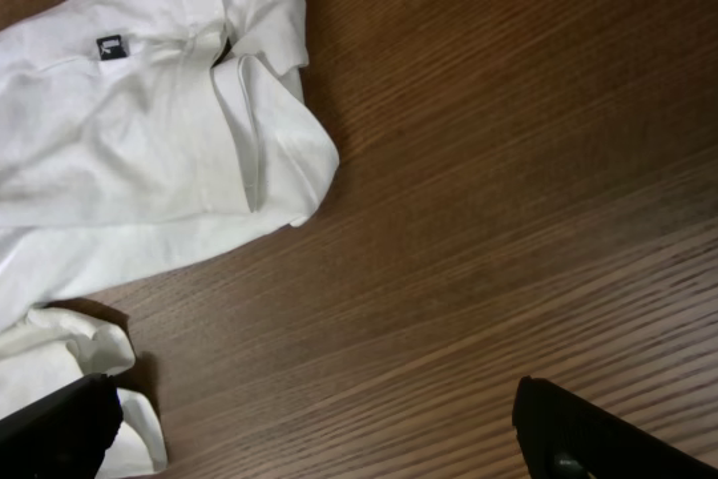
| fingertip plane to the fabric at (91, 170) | 20.0 centimeters |
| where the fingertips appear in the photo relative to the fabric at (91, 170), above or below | below |
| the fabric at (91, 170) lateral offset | 14.8 centimeters to the left |
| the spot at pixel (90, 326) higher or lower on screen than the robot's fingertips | higher |
